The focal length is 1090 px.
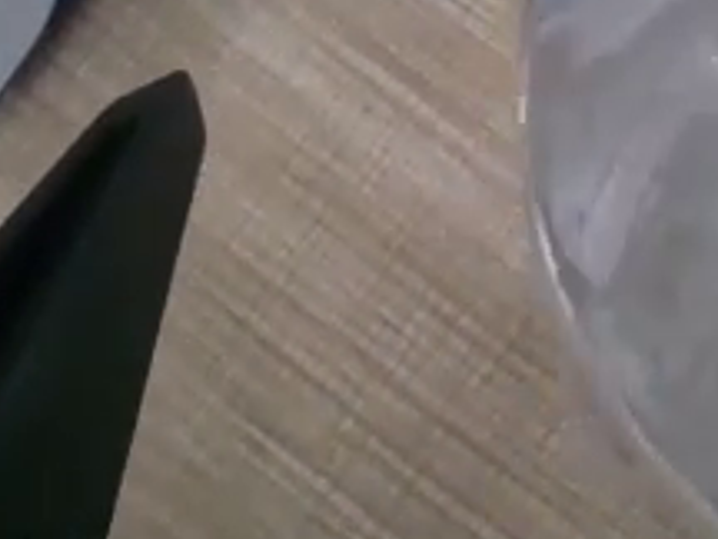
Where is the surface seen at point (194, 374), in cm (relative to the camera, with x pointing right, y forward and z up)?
(-3.0, 21.7, -1.9)

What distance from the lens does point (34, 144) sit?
223 millimetres

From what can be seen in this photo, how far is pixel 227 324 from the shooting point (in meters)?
0.216

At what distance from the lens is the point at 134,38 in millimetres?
219

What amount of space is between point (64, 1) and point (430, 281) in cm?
8.9

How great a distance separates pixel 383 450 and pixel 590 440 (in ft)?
0.127

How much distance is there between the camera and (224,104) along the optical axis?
21.6 cm

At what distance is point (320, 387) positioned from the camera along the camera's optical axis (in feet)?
0.697

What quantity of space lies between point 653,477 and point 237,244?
0.090 m

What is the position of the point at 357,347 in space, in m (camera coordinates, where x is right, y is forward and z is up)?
(0.000, 0.212, -0.014)

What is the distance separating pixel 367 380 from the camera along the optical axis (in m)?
0.211

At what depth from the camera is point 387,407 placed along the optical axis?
210 mm

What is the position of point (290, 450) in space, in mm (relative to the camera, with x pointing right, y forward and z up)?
(-12, 213, -34)

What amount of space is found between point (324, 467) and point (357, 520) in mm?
12

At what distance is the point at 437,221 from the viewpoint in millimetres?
209

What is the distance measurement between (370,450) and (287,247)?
4.2cm

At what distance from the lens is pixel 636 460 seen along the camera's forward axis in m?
0.201
